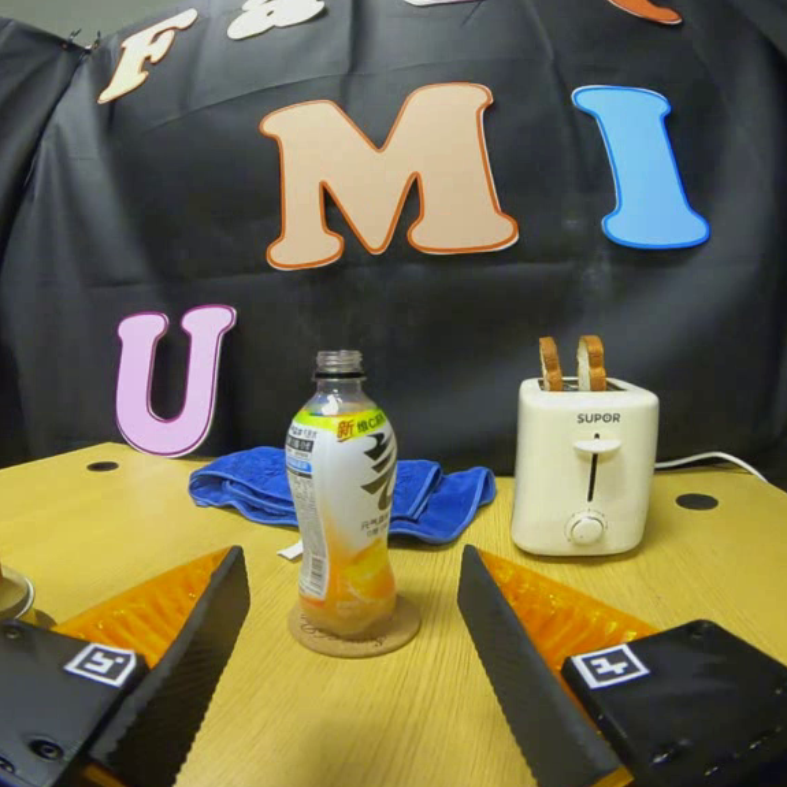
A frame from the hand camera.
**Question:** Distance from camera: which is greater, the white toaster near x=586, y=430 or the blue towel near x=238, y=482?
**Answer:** The blue towel

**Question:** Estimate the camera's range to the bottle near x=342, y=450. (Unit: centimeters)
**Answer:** 20.6 centimeters

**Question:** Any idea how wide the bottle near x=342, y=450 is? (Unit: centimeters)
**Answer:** 5.2 centimeters

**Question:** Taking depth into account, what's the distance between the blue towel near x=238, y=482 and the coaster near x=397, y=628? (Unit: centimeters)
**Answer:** 28.5 centimeters

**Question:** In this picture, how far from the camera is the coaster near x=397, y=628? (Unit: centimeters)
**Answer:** 23.7 centimeters

